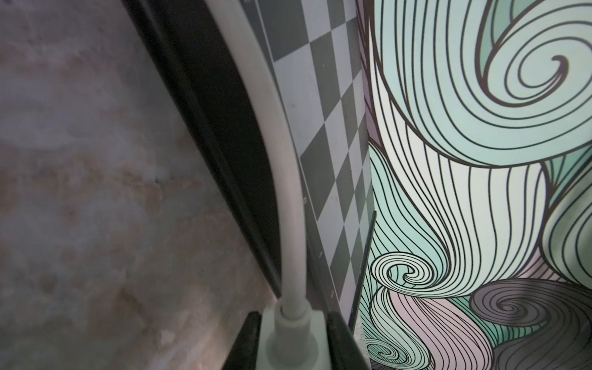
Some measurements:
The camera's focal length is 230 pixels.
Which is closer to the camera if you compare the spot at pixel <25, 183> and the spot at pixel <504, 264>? spot at pixel <25, 183>
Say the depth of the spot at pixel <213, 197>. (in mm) 118
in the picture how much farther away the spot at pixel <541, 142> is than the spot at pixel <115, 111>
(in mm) 143
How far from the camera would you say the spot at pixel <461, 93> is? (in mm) 222
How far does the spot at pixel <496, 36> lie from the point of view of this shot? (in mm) 194
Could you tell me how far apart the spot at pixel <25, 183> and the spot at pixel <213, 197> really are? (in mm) 66
